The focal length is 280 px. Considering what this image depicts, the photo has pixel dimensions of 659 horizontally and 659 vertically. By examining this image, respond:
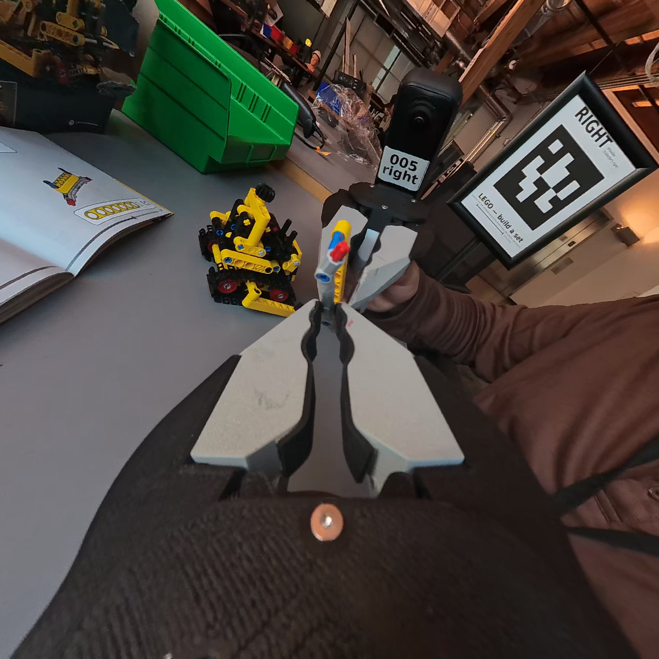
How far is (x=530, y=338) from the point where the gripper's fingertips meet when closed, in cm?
35.4

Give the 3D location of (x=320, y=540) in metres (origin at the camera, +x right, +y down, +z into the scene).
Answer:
(-0.002, 0.037, 0.048)

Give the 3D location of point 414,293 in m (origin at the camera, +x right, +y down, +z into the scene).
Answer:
(0.095, -0.040, 0.308)

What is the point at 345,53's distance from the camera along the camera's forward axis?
85.07 inches

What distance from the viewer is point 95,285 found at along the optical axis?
0.164 metres

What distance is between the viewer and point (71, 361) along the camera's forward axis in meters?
0.133

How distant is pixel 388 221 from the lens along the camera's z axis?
22.8cm

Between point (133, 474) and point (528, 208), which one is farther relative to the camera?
point (528, 208)

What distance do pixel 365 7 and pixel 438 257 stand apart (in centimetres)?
650.6

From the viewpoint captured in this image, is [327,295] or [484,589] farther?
[327,295]

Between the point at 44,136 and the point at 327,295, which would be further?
the point at 44,136

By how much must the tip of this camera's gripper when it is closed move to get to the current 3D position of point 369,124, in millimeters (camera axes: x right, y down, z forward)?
(103, -517, 567)

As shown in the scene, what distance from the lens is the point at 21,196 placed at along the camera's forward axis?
0.512ft

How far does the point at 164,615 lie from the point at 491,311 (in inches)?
18.58

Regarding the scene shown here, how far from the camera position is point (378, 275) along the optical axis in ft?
0.570

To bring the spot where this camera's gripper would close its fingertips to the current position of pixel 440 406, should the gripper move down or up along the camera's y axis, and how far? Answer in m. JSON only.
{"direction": "down", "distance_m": 0.036}

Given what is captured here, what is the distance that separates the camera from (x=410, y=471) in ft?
0.205

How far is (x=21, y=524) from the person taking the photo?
9.5cm

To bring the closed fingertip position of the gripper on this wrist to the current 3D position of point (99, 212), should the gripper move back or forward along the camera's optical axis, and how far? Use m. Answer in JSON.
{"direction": "forward", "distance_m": 0.027}

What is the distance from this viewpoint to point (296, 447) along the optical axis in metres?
0.071

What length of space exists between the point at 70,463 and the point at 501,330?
463 millimetres

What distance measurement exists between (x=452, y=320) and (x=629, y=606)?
0.284 meters

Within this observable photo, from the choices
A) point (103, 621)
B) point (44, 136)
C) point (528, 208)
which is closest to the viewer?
point (103, 621)

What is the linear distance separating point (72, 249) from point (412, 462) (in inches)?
8.22

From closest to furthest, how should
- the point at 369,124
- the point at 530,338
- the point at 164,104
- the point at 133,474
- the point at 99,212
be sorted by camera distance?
the point at 133,474
the point at 99,212
the point at 164,104
the point at 530,338
the point at 369,124

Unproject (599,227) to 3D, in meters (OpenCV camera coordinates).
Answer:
(4.188, -1.588, 4.284)

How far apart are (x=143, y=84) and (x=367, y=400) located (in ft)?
1.321
